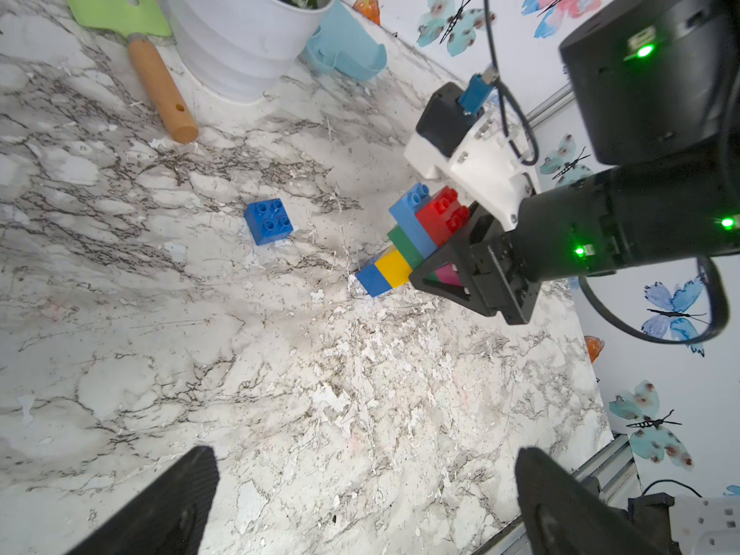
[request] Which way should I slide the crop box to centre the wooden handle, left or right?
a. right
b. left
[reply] b. left
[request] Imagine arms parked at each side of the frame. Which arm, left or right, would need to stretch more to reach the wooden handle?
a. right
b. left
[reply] a. right
